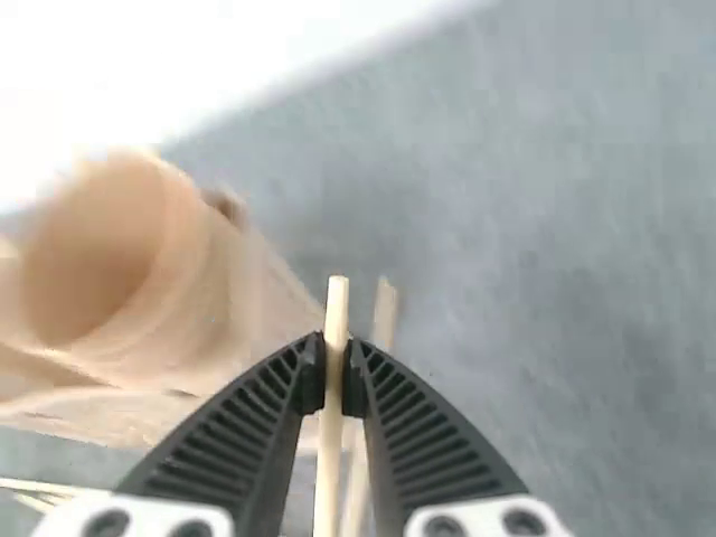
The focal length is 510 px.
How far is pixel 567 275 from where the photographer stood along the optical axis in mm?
320

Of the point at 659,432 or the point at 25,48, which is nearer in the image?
the point at 659,432

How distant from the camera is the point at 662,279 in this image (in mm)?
297

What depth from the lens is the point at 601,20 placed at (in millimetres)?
395

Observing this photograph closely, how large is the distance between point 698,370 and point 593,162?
15.0 centimetres

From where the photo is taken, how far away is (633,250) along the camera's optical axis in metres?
0.312

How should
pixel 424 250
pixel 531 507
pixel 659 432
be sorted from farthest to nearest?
pixel 424 250, pixel 659 432, pixel 531 507

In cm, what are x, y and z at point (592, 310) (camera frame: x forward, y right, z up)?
(30.4, 14.3, -2.8)

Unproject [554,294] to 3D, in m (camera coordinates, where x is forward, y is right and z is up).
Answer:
(0.317, 0.125, -0.019)

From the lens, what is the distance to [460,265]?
1.147 ft

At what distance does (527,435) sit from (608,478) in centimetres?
4.4

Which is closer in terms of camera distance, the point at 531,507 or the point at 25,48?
the point at 531,507

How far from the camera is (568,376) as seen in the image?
293 mm

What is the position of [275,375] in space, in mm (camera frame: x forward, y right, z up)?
(112, -17, -25)

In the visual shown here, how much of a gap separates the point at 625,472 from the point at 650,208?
16.1cm

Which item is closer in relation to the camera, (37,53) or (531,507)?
(531,507)

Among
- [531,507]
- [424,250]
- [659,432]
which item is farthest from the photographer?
[424,250]

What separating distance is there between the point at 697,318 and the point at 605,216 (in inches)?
3.24

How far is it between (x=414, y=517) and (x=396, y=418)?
0.93 inches

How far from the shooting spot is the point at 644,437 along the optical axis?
0.266 meters

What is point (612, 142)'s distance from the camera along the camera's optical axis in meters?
0.349

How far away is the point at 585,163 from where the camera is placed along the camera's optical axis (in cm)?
35.0

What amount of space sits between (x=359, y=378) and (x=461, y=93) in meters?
0.349
